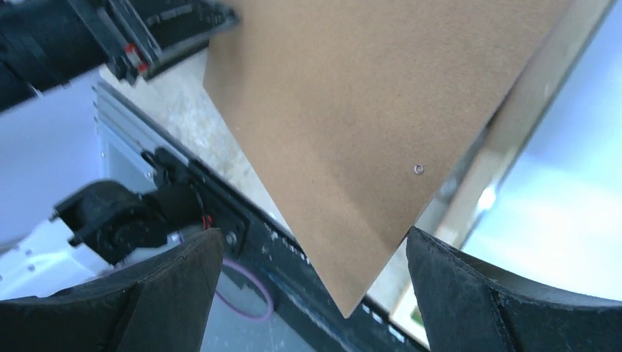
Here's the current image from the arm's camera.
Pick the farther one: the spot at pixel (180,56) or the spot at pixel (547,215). the spot at pixel (180,56)
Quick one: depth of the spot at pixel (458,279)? about 9.2 centimeters
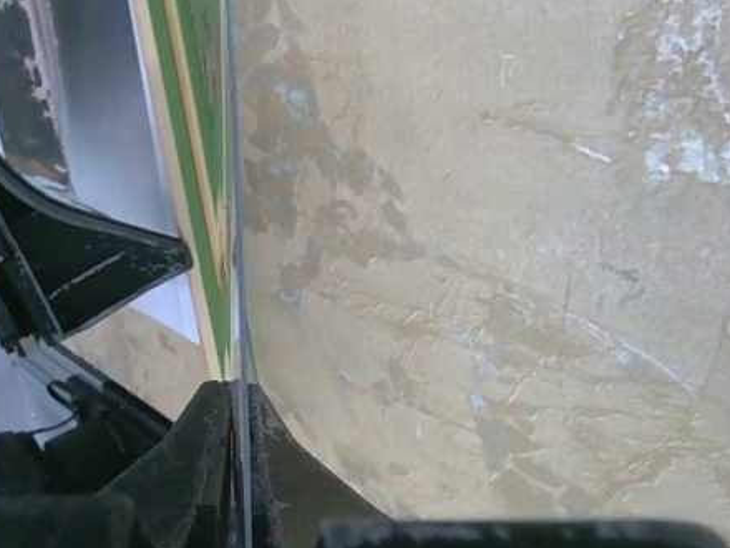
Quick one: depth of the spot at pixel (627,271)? about 23.0 centimeters
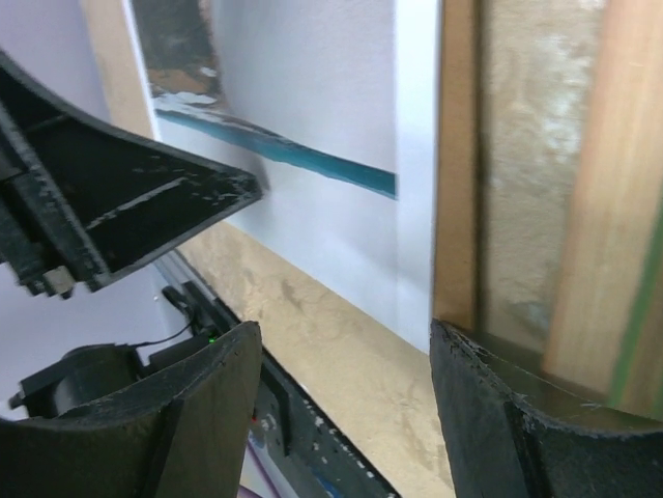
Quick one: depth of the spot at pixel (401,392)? about 19.1 centimeters
